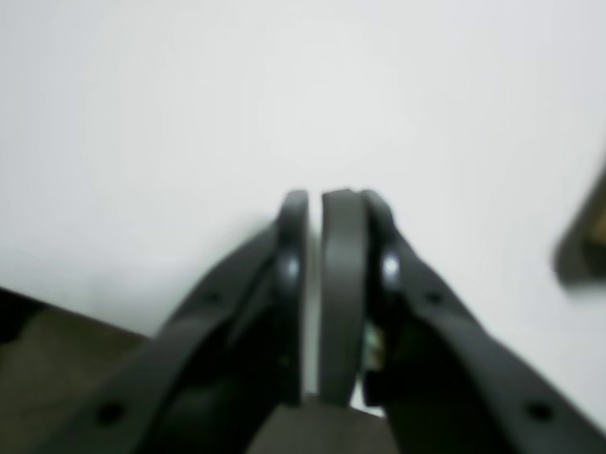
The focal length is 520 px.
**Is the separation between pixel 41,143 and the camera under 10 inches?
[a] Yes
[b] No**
[a] Yes

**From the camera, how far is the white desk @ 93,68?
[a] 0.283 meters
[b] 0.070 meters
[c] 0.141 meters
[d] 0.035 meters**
[c] 0.141 meters

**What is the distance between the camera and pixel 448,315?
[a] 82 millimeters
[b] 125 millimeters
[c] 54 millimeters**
[a] 82 millimeters

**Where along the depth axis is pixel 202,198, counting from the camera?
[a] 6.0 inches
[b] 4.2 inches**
[a] 6.0 inches

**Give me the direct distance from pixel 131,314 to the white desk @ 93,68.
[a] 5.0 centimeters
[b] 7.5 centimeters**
[b] 7.5 centimeters

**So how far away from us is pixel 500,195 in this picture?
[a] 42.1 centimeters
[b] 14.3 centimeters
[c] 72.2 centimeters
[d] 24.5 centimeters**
[b] 14.3 centimeters

